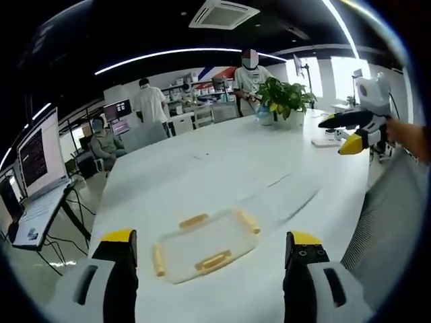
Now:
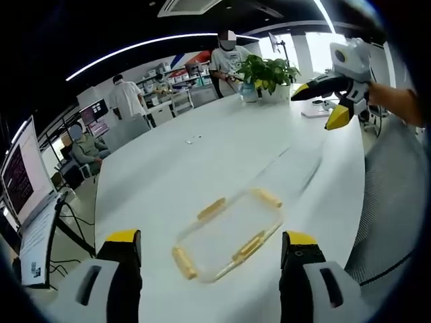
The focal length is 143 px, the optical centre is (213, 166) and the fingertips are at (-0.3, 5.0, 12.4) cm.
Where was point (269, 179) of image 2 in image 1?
[257, 204]
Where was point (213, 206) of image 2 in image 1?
[194, 219]
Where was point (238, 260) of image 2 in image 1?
[202, 270]
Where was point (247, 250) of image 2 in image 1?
[210, 264]
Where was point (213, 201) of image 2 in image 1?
[196, 214]
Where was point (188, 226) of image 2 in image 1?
[170, 231]
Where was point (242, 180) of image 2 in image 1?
[233, 199]
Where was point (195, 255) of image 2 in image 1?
[169, 257]
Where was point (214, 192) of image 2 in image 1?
[202, 207]
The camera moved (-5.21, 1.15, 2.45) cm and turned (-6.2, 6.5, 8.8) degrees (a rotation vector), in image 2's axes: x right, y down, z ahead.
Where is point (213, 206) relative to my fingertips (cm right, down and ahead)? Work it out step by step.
Same point in image 1: (194, 219)
Lens distortion: small
Without the rotation = (194, 219) rotated by (6.2, -6.5, -8.8) degrees = (185, 206)
Parallax in x = 185 - 213 = -28 px
Pixels from centre = 185 - 213 = -28 px
Depth = (focal length * move right - pixels from centre * move ahead) / parallax = (143 * (-5.21) - (-28) * 2.45) / (-28) = (-745.03 - (-68.6)) / (-28) = -676.43 / (-28) = 24.2 cm
Right of the camera = (x - centre x) * depth / focal length = (213 - 213) * 24.2 / 143 = 0.0 cm
Down from the camera = (y - centre y) * depth / focal length = (206 - 166) * 24.2 / 143 = 6.8 cm
Offset = (right, down, depth) - fingertips = (0.0, 6.8, 24.2) - (-0.3, 5.0, 12.4) = (0.3, 1.8, 11.8) cm
Is that point where the fingertips would close? no
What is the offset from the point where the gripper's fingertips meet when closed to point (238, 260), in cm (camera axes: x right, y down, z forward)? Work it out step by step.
Same point in image 1: (202, 270)
Lens distortion: too large to triangulate
Estimated depth ~ 16.8 cm
Right of the camera ~ 3.6 cm
Down from the camera ~ 13.2 cm
Offset = (right, down, depth) - fingertips = (3.6, 13.2, 16.8) - (-0.3, 5.0, 12.4) = (3.9, 8.2, 4.4) cm
Is that point where the fingertips would close? no
